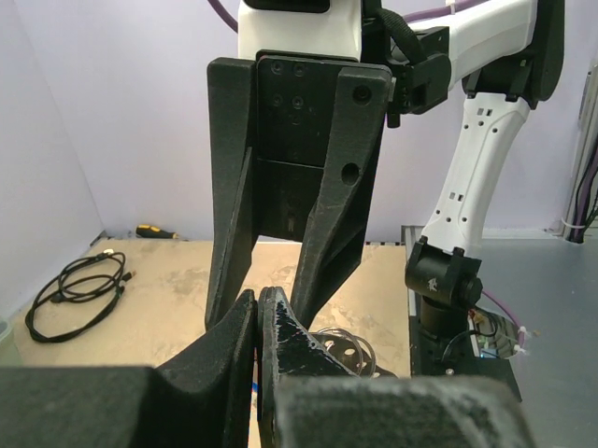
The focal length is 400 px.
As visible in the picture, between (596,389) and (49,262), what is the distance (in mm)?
964

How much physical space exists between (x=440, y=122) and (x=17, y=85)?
810mm

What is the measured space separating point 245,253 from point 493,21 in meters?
0.341

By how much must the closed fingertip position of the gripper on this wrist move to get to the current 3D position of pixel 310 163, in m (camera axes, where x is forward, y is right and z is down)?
(0.050, 0.019, -0.055)

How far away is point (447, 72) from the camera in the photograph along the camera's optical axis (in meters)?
0.311

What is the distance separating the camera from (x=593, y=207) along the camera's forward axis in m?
0.724

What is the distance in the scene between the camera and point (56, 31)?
0.775m

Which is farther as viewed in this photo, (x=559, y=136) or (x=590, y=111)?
(x=559, y=136)

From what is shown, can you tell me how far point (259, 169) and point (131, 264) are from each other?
73.2 centimetres

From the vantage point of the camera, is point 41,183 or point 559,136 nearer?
point 559,136

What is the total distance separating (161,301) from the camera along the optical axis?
72.4 cm

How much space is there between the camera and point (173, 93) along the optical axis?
79.4cm

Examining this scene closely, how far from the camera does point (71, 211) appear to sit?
2.946 ft

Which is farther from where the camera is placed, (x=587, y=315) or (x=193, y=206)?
(x=193, y=206)

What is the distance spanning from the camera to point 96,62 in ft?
2.594

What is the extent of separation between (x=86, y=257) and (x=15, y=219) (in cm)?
15.3

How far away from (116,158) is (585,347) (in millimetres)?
931

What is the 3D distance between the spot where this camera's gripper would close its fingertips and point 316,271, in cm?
3.0

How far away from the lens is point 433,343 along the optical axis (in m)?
0.557

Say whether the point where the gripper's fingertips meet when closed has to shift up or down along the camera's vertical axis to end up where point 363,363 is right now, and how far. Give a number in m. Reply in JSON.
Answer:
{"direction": "down", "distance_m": 0.161}

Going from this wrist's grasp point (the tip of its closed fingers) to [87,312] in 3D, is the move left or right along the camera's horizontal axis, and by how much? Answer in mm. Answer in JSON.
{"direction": "left", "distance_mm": 374}

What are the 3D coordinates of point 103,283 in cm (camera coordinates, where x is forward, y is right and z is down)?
(78.1, -39.0, 11.8)

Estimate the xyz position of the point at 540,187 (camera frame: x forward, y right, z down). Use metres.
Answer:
(0.747, 0.442, -0.067)

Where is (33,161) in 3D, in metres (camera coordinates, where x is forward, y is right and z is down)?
(0.798, -0.544, -0.127)

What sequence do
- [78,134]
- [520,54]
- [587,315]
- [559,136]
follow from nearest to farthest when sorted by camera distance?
[520,54]
[587,315]
[559,136]
[78,134]

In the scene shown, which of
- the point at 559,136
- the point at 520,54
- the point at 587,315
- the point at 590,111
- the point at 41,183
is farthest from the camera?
the point at 41,183

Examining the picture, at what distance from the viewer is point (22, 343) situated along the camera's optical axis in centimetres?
65.5
